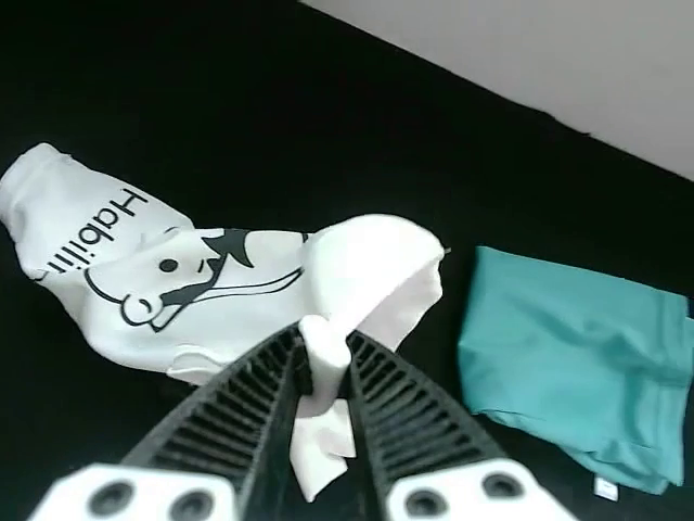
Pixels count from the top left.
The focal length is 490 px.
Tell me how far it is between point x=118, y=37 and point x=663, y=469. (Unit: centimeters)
around 52.7 cm
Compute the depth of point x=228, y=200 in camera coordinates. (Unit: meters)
around 0.384 m
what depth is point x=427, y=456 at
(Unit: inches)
around 3.4 in
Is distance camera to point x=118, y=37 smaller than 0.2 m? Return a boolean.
false
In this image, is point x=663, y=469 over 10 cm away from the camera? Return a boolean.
true
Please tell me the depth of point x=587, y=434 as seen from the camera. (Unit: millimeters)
around 340 mm
